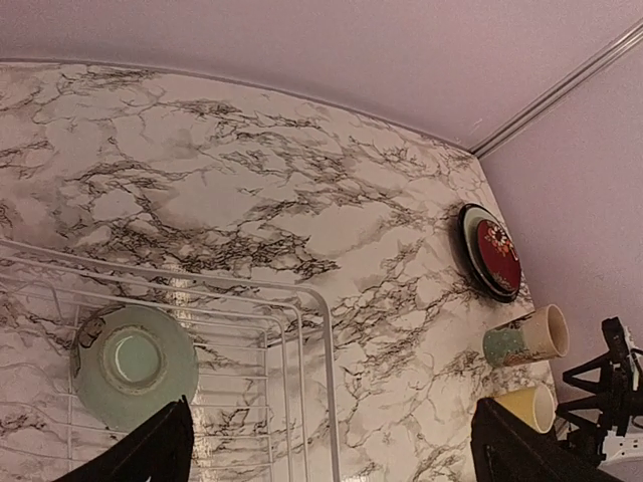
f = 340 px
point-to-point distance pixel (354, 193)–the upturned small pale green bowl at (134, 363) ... 40.6 centimetres
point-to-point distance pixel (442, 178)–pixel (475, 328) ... 33.0 centimetres
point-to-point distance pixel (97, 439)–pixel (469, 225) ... 66.2 centimetres
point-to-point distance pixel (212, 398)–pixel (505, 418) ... 29.9 centimetres
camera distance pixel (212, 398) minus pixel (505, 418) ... 22.8 centimetres
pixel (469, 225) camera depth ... 62.0 centimetres
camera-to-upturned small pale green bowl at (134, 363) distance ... 21.0 centimetres
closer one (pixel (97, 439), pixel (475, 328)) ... Pixel (97, 439)
